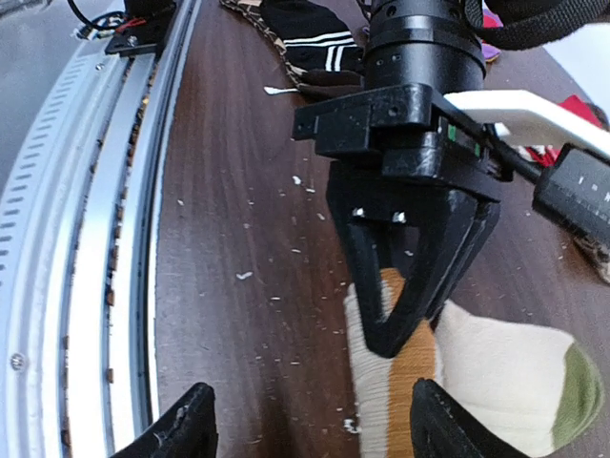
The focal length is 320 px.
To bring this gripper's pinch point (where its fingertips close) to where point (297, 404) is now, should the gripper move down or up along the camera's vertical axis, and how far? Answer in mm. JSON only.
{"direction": "down", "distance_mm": 33}

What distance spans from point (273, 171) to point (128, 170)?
4.18 inches

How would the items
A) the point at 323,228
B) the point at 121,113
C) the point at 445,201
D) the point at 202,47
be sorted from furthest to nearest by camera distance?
1. the point at 202,47
2. the point at 121,113
3. the point at 323,228
4. the point at 445,201

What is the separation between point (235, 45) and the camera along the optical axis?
11.85 inches

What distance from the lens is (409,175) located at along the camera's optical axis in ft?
0.308

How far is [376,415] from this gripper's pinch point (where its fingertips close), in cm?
5.2

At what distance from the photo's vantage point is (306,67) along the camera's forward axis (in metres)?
0.263

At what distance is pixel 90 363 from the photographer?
0.135 metres

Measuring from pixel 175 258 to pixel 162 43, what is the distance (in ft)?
0.806

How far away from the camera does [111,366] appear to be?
0.138m

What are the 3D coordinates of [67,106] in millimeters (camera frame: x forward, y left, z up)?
(225, 222, 110)

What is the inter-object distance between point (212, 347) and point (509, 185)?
0.866 ft

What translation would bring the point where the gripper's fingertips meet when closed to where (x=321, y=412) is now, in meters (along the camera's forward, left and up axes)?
(0.052, -0.004, -0.038)

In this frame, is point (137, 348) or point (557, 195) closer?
point (557, 195)

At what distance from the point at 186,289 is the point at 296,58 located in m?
0.223

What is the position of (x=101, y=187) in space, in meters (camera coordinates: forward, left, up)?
(0.191, 0.143, 0.027)

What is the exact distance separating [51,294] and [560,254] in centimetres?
37.4

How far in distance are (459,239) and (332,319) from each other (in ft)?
0.280

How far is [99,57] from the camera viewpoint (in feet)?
0.876

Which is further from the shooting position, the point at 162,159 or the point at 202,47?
the point at 202,47

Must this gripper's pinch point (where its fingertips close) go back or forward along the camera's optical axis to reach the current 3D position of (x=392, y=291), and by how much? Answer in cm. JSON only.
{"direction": "forward", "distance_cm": 4.7}

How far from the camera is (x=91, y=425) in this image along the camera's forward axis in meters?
0.119

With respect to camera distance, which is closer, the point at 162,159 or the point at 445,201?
the point at 445,201

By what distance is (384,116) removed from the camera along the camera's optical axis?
0.093 metres

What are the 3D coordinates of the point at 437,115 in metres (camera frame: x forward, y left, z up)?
(0.091, -0.040, 0.034)

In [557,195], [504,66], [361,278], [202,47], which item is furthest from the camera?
[504,66]

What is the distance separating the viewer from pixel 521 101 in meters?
0.082
